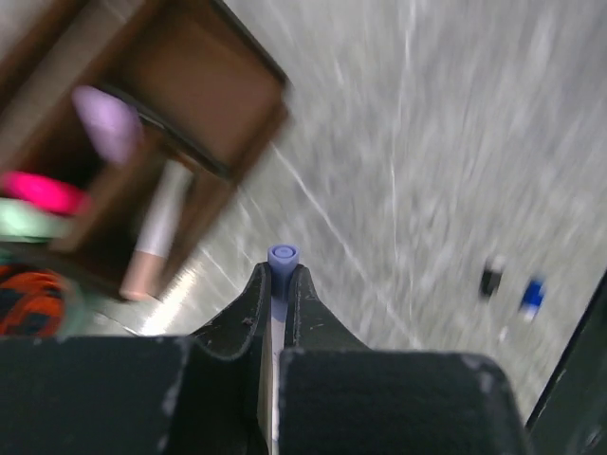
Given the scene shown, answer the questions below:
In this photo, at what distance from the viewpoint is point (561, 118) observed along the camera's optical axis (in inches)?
15.39

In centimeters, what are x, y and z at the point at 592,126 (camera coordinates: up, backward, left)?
(11.2, -39.7, -31.3)

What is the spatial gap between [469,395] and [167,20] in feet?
0.89

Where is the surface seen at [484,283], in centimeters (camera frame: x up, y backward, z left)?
(-5.4, -36.9, -18.2)

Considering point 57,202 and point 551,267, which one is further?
point 551,267

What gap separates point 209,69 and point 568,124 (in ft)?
1.23

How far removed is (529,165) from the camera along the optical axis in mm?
384

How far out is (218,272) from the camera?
13.14 inches

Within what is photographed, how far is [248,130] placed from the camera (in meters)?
0.25

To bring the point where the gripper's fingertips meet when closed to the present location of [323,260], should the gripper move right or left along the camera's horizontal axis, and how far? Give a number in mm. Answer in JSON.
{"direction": "right", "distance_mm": 26}

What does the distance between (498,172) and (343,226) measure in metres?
0.17

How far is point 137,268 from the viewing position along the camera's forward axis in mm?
241

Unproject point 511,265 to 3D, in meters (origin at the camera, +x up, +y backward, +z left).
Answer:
(-0.037, -0.380, -0.216)

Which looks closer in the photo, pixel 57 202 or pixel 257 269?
pixel 257 269

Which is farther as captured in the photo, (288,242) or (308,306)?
(288,242)

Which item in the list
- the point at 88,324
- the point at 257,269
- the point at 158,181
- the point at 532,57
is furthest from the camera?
the point at 532,57

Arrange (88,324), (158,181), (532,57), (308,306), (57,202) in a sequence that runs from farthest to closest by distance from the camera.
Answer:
(532,57) > (88,324) > (158,181) > (57,202) > (308,306)

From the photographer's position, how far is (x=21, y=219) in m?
0.19

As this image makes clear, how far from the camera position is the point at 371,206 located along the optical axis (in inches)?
14.04

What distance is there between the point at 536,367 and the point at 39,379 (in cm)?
46.1

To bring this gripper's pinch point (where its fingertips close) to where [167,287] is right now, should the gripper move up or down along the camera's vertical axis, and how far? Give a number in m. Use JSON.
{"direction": "down", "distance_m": 0.032}

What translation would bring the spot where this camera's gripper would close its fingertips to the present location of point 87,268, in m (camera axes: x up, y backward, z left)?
(-0.006, -0.074, 0.124)

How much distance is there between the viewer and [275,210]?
342mm

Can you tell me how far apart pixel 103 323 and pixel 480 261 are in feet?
1.18

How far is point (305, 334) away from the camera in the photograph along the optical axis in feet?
0.27

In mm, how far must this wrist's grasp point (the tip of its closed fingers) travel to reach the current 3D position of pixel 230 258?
195

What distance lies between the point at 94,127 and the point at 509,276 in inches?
15.24
